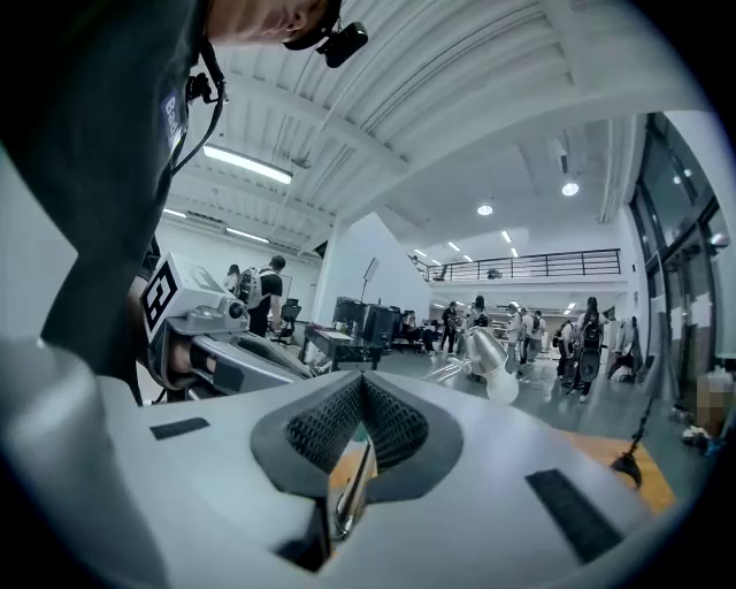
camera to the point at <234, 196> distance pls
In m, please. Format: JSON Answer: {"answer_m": 2.610}
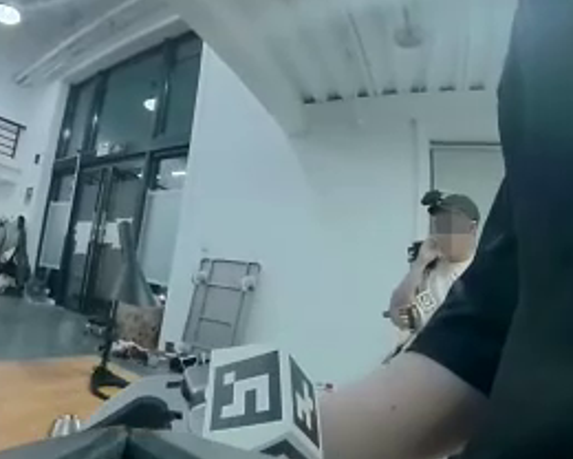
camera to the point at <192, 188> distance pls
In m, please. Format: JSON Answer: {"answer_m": 3.466}
